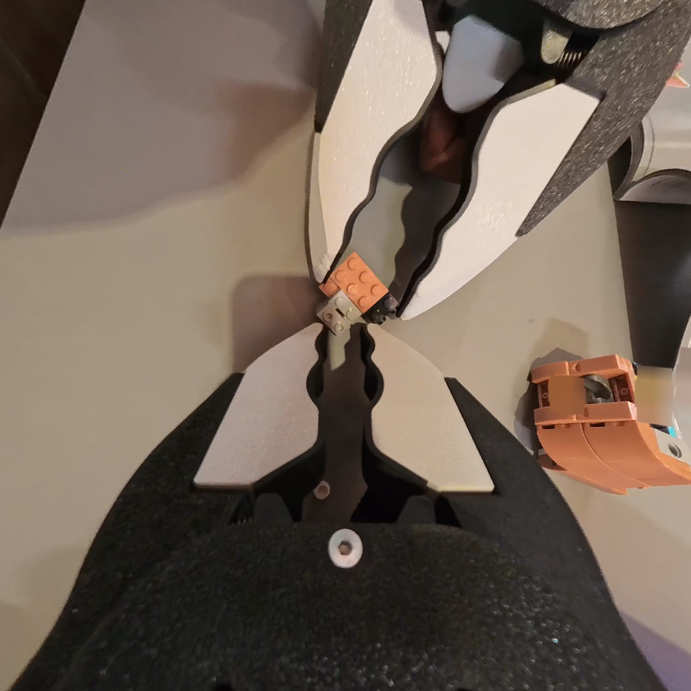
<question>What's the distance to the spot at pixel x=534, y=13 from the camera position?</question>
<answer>8 cm.</answer>
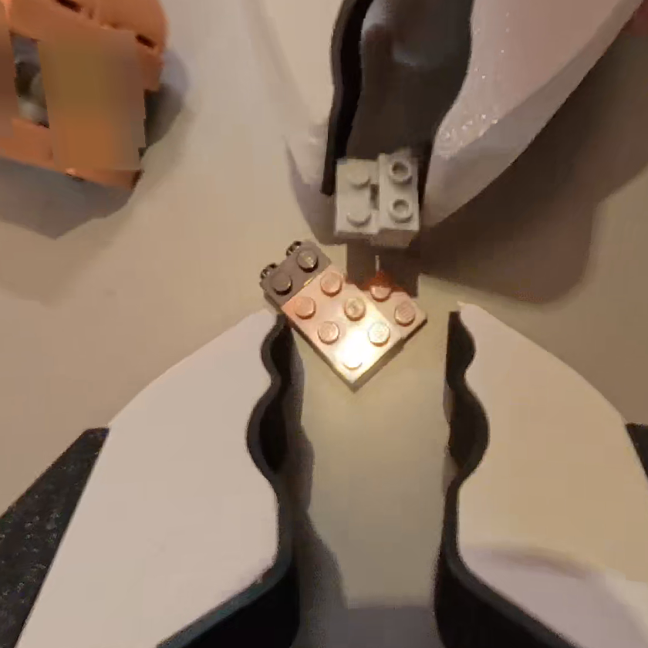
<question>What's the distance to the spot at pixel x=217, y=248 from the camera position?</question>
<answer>16 cm.</answer>
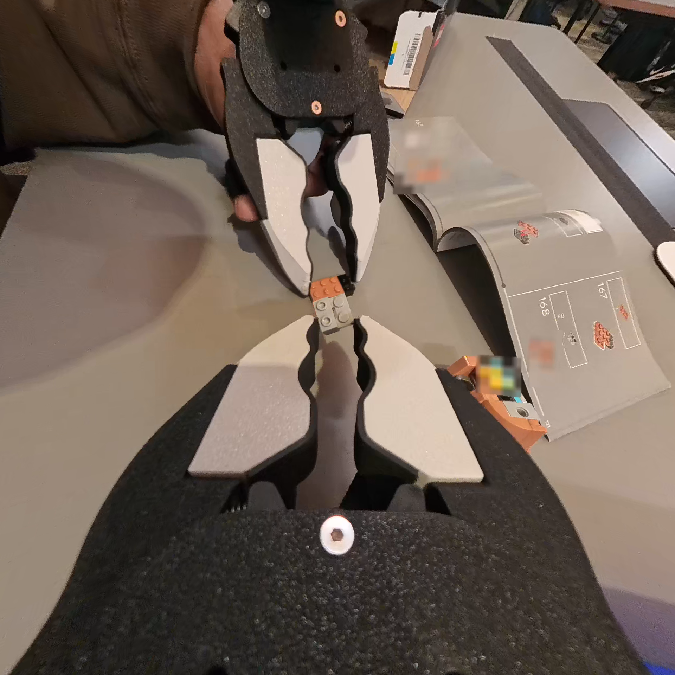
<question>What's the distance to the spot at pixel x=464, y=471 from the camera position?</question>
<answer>6 cm.</answer>
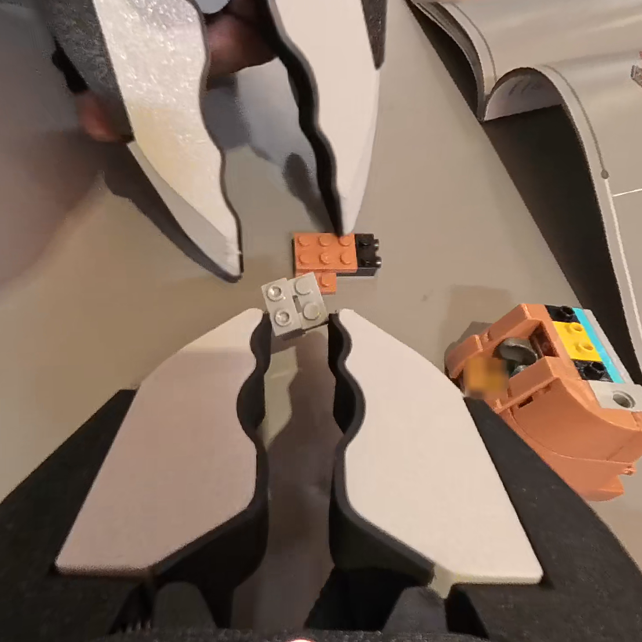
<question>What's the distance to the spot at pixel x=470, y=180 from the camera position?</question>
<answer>22 cm.</answer>
